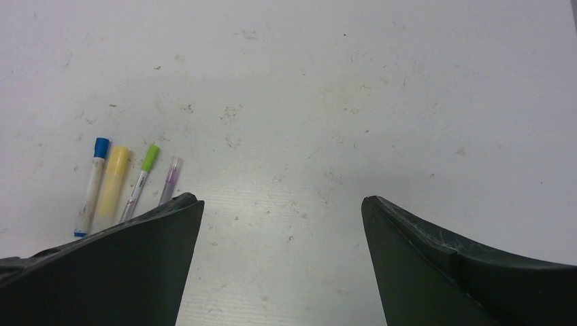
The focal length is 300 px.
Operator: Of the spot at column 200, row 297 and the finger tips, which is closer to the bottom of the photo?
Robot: The spot at column 200, row 297.
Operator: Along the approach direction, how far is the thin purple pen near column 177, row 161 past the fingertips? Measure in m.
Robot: Approximately 0.195 meters.
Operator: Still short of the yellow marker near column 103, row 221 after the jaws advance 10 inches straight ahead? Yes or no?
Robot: No.
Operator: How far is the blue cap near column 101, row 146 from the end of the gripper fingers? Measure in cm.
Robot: Approximately 39.4 centimeters.
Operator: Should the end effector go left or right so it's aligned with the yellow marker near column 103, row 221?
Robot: Left.
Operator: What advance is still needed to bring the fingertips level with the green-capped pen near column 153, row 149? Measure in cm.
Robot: Approximately 21.0 centimeters.
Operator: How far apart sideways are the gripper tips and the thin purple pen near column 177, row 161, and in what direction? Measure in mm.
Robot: 155 millimeters to the left.
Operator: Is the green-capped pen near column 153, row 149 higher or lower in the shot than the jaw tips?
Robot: Higher.
